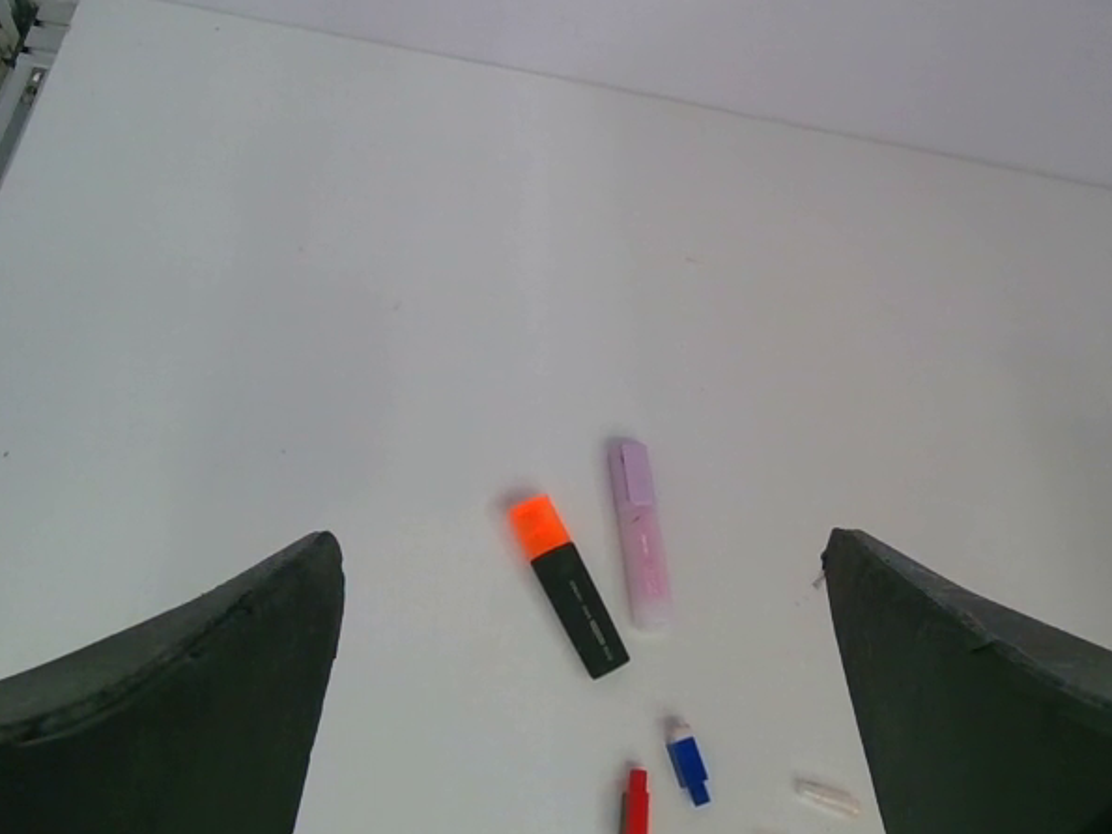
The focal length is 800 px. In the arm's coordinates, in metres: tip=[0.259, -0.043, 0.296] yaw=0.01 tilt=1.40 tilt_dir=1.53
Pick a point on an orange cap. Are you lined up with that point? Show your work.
Orange cap: pixel (535, 518)
Going straight down, the gripper lands at: (441, 768)
Error right in the image ≈ 0.039 m
Error up in the image ≈ 0.132 m
Image right, in the arm's axes = (cos(yaw), sin(yaw)) = (cos(0.01), sin(0.01)) = (1.000, 0.010)
Image up, in the arm's axes = (-sin(yaw), cos(yaw)) = (-0.010, 1.000)
Move = error right · image right + error up · image up = 0.039 · (1.000, 0.010) + 0.132 · (-0.010, 1.000) = (0.038, 0.132) m
Target = tip + move = (0.259, -0.043) + (0.038, 0.132) = (0.297, 0.089) m
Distance to move = √(0.038² + 0.132²) = 0.137 m
Lined up (within 0.02 m)? 0.137 ≥ 0.02, so no
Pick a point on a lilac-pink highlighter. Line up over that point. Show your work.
Lilac-pink highlighter: pixel (628, 453)
Going straight down, the gripper lands at: (441, 768)
Error right in the image ≈ 0.097 m
Error up in the image ≈ 0.185 m
Image right, in the arm's axes = (cos(yaw), sin(yaw)) = (cos(0.01), sin(0.01)) = (1.000, 0.010)
Image up, in the arm's axes = (-sin(yaw), cos(yaw)) = (-0.010, 1.000)
Move = error right · image right + error up · image up = 0.097 · (1.000, 0.010) + 0.185 · (-0.010, 1.000) = (0.095, 0.186) m
Target = tip + move = (0.259, -0.043) + (0.095, 0.186) = (0.354, 0.143) m
Distance to move = √(0.095² + 0.186²) = 0.209 m
Lined up to begin with (within 0.02 m)? 0.209 ≥ 0.02, so no
